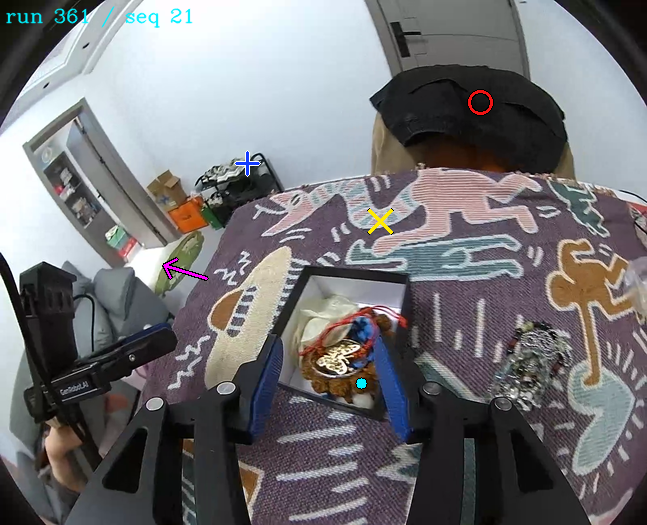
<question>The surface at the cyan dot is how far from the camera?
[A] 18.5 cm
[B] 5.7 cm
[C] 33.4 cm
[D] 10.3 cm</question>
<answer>A</answer>
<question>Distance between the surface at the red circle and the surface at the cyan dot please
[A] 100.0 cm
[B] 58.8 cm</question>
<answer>B</answer>
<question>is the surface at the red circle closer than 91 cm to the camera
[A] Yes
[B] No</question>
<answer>A</answer>
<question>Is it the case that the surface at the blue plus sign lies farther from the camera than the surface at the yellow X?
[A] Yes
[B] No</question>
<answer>A</answer>
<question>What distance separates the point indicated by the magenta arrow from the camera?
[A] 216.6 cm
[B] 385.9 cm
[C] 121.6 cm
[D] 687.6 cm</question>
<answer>A</answer>
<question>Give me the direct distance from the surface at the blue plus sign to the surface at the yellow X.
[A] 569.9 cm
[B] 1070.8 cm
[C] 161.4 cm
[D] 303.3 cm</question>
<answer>C</answer>
